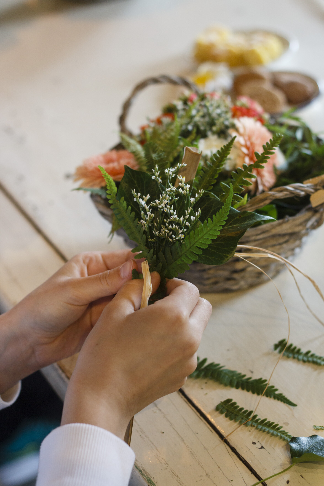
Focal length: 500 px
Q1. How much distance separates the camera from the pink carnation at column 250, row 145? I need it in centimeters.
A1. 46.8 centimeters

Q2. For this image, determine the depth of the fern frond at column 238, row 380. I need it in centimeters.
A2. 44.5 centimeters

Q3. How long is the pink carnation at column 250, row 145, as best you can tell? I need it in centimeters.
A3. 7.3 centimeters

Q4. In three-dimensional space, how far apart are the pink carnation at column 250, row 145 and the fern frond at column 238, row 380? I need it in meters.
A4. 0.215 meters

